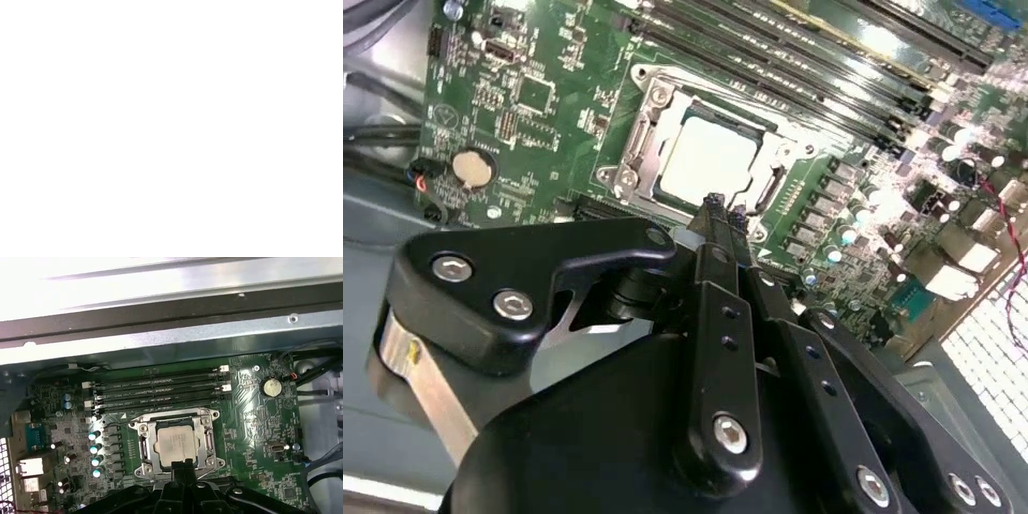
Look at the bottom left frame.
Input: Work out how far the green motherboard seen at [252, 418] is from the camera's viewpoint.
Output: Roughly 24.0 cm from the viewpoint.
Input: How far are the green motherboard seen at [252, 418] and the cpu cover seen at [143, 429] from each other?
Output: roughly 12.2 cm
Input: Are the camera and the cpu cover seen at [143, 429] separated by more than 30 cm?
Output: no
